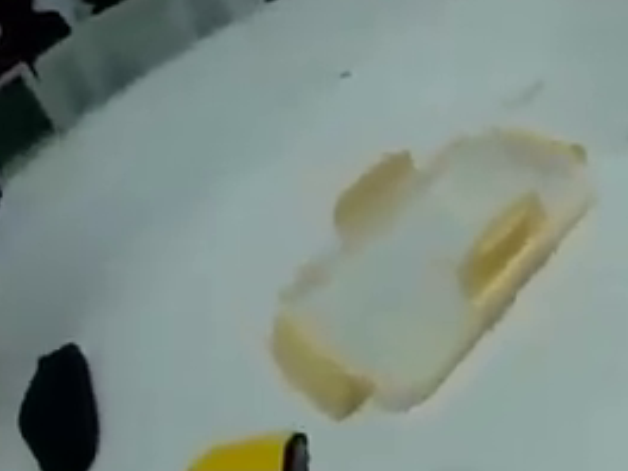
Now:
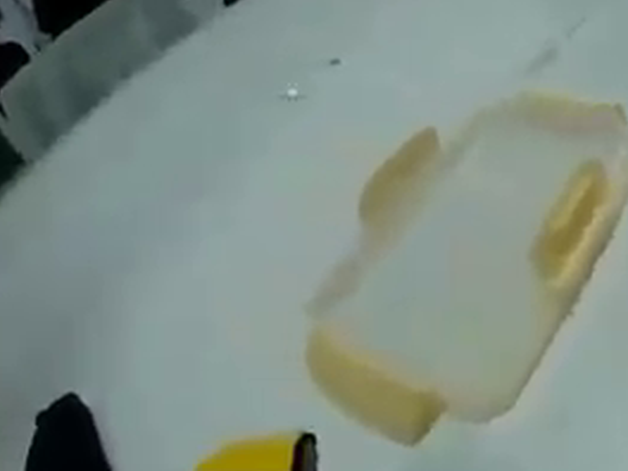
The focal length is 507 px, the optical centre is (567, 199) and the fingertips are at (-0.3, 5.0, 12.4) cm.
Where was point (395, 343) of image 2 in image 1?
[344, 334]
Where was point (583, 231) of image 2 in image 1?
[512, 257]
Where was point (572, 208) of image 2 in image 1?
[504, 234]
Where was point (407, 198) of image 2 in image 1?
[381, 211]
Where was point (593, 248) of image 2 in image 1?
[520, 273]
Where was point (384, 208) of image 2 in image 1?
[357, 217]
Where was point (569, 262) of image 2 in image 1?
[493, 284]
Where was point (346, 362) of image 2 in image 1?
[302, 344]
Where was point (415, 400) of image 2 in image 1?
[346, 381]
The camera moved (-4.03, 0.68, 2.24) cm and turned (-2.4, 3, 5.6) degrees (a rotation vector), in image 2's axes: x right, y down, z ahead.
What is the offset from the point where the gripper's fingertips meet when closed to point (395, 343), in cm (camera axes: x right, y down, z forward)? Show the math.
In image 1: (344, 334)
Lens distortion: too large to triangulate
Estimated depth ≈ 19.5 cm
Right of the camera ≈ -7.1 cm
Down from the camera ≈ 6.0 cm
Offset = (right, down, depth) - fingertips = (-7.1, 6.0, 19.5) - (-0.3, 5.0, 12.4) = (-6.8, 1.0, 7.1) cm
Is that point where the fingertips would close? no
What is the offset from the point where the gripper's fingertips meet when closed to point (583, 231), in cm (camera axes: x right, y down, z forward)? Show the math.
In image 1: (512, 257)
Lens distortion: small
Without the rotation = (512, 257) rotated by (2.4, -3, -5.6) degrees = (490, 242)
Disparity in x = 490 - 583 = -93 px
Pixels from centre = 490 - 567 = -77 px
Depth = (focal length × move right - pixels from centre × move ahead) / disparity = (507 × (-4.03) - (-77) × 2.24) / (-93) = (-2043.21 - (-172.48)) / (-93) = -1870.73 / (-93) = 20.1 cm
Right of the camera = (x - centre x) × depth / focal length = (583 - 567) × 20.1 / 507 = 0.6 cm
Down from the camera = (y - centre y) × depth / focal length = (231 - 199) × 20.1 / 507 = 1.3 cm
Offset = (right, down, depth) - fingertips = (0.6, 1.3, 20.1) - (-0.3, 5.0, 12.4) = (0.9, -3.7, 7.7) cm
Is that point where the fingertips would close? no
